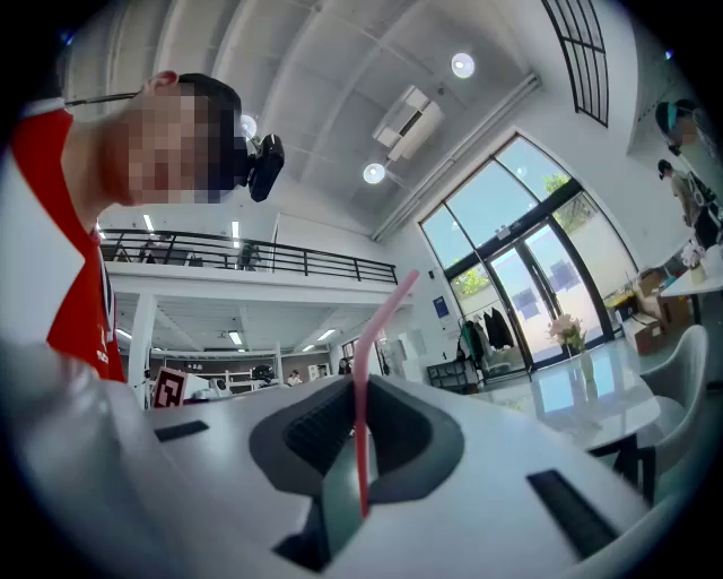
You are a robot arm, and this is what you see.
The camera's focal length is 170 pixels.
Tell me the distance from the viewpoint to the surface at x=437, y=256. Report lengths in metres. 3.96 m
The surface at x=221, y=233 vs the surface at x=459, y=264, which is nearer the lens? The surface at x=459, y=264
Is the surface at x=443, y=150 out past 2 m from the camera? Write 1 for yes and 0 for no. 1
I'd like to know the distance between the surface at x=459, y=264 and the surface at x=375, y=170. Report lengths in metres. 2.75 m
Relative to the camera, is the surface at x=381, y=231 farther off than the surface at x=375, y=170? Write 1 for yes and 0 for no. 1
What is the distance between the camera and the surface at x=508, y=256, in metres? 2.64 m
